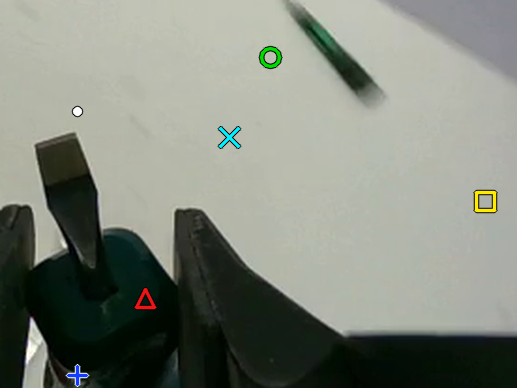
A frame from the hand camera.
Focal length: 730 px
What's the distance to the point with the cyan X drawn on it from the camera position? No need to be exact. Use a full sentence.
The camera sees the point with the cyan X drawn on it at a depth of 538 millimetres.

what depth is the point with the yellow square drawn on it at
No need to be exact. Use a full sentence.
Along the camera's viewing axis, the point with the yellow square drawn on it is 744 millimetres out.

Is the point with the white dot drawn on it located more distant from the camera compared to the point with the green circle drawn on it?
nope

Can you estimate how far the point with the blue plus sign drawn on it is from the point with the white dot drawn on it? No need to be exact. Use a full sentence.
The Euclidean distance from the point with the white dot drawn on it to the point with the blue plus sign drawn on it measures 347 millimetres.

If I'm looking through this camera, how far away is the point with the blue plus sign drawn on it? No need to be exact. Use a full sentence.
The camera is separated from the point with the blue plus sign drawn on it by 128 millimetres.

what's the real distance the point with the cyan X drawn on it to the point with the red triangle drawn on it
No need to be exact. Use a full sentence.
Measured point to point, the point with the cyan X drawn on it and the point with the red triangle drawn on it are 413 millimetres apart.

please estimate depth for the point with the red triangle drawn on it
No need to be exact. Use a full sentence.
Relative to the camera, the point with the red triangle drawn on it sits at a depth of 129 millimetres.

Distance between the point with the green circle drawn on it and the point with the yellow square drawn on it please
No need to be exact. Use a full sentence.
The actual distance between the point with the green circle drawn on it and the point with the yellow square drawn on it is close to 285 millimetres.

